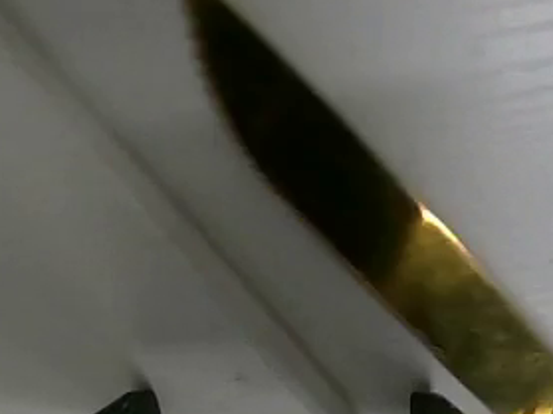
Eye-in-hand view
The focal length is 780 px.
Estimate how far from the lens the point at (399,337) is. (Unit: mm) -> 134 millimeters.
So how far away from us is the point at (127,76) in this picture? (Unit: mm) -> 107 millimeters.
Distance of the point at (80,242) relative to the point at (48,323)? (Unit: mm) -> 20 millimeters.
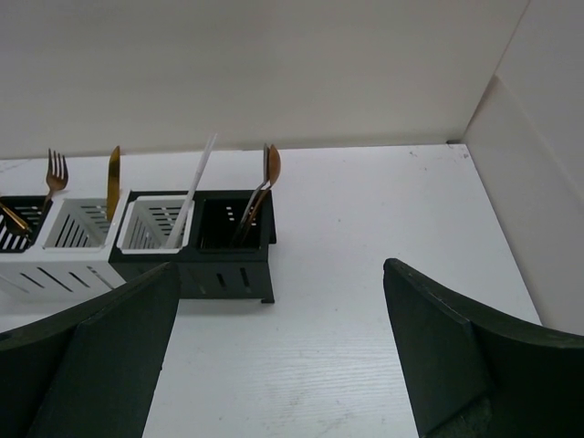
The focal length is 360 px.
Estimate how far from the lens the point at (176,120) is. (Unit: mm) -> 640 millimeters.
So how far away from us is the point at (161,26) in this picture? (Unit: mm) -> 502 millimeters.
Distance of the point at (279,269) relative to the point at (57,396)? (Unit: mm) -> 479 millimeters.
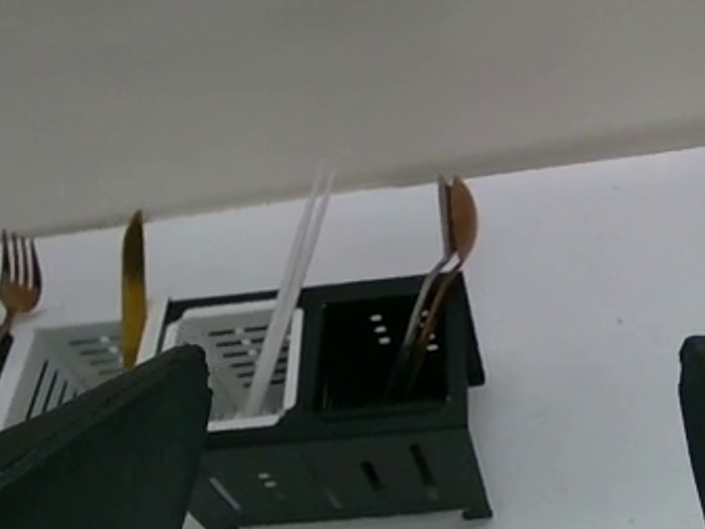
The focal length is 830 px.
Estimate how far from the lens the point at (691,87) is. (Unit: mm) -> 660 millimeters.
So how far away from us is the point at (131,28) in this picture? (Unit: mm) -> 628 millimeters.
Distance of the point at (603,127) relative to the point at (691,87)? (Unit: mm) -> 80 millimeters.
